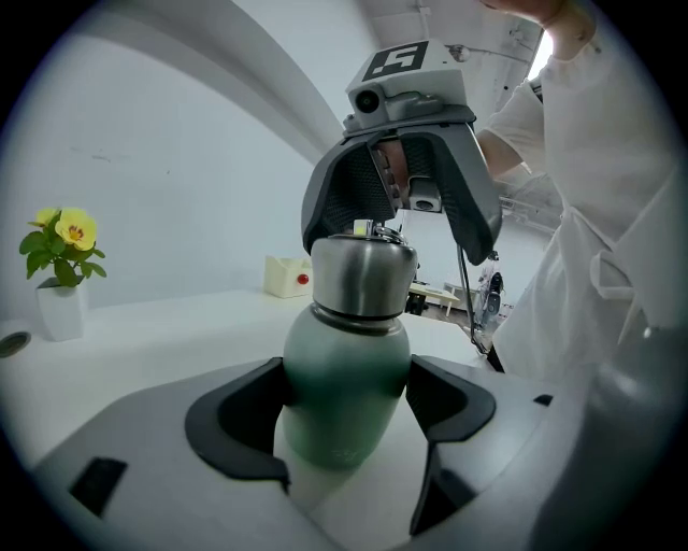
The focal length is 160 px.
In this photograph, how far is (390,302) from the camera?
8.4 cm

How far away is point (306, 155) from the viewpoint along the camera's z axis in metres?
0.67

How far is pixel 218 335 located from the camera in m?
0.20

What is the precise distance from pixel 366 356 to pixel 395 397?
0.148ft

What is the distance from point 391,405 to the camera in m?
0.09

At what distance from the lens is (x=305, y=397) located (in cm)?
8.3

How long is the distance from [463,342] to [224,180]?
791 mm

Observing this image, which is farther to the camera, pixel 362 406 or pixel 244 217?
pixel 244 217

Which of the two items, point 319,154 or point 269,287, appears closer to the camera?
point 269,287

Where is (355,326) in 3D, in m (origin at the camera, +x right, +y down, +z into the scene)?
(0.006, 0.028, 0.084)

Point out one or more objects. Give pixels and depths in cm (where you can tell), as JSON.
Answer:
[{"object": "white pot", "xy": [61, 313]}, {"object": "green metal bottle", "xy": [345, 377], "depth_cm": 7.8}]

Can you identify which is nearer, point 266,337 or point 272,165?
point 266,337

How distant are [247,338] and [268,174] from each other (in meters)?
0.58

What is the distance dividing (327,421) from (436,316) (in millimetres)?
3509

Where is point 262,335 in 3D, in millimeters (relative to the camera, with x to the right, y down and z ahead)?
(-131, 97, 236)

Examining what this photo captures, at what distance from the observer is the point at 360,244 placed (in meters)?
0.08

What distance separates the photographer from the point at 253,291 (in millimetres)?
464

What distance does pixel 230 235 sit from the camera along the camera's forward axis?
450 millimetres
